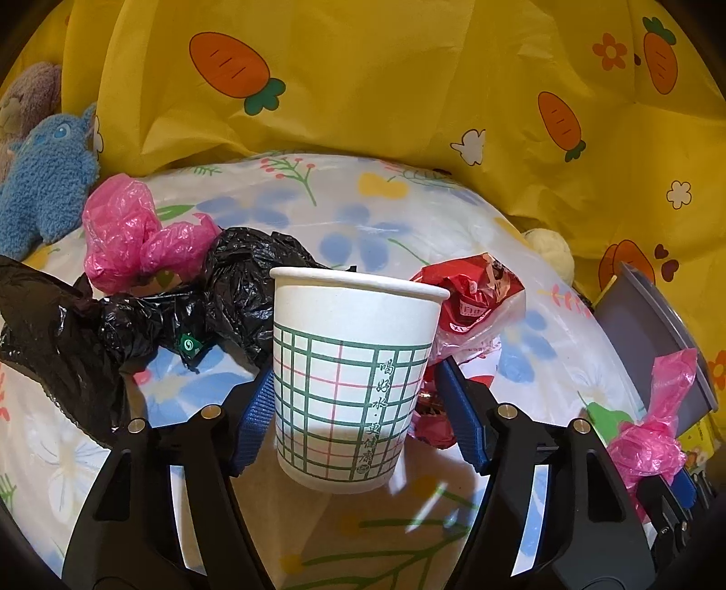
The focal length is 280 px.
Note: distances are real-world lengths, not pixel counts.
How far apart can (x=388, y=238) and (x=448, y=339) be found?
16.6 centimetres

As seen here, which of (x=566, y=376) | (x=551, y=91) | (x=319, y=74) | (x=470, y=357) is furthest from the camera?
(x=551, y=91)

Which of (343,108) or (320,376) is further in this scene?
(343,108)

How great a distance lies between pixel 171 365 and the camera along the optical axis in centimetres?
13.0

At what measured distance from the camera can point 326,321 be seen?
0.07 meters

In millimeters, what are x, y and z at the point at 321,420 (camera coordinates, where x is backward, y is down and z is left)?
(-74, 39, 11)

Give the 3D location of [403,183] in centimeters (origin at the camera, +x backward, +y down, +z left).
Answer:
(-32.6, -13.2, -5.5)

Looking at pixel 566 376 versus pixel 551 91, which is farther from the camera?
pixel 551 91

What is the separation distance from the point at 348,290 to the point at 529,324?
208 mm

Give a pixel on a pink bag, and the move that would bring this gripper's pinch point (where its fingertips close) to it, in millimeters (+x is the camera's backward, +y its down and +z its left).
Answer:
[132,231], offset (15, -68, 130)

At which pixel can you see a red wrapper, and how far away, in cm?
[477,290], 10.6 cm

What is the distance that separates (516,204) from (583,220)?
0.20 meters

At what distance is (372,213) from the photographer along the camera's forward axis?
0.908ft

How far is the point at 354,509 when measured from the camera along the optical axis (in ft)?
0.32

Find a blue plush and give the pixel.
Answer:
[41,181]

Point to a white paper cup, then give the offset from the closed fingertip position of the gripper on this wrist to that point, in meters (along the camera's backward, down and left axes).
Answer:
(350, 363), offset (0.059, -0.015, 0.002)

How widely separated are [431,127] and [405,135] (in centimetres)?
3.7

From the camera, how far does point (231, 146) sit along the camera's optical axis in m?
0.32

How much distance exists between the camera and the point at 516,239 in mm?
296

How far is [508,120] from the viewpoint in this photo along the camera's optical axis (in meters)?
0.34

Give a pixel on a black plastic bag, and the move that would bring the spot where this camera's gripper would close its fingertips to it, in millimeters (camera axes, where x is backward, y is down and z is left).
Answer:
(182, 313), offset (1, -21, 98)

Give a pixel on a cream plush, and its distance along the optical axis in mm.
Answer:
(551, 249), 365 mm

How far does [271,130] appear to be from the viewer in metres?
0.33
